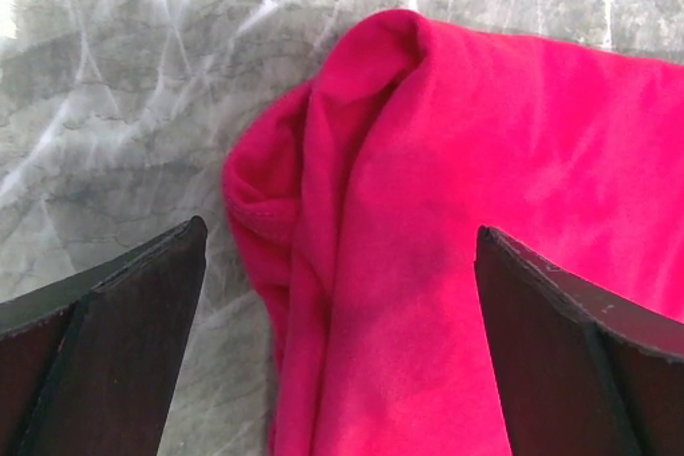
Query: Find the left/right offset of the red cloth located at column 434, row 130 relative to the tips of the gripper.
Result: 2.9 centimeters right
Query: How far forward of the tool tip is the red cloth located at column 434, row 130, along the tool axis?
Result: 3.3 centimeters
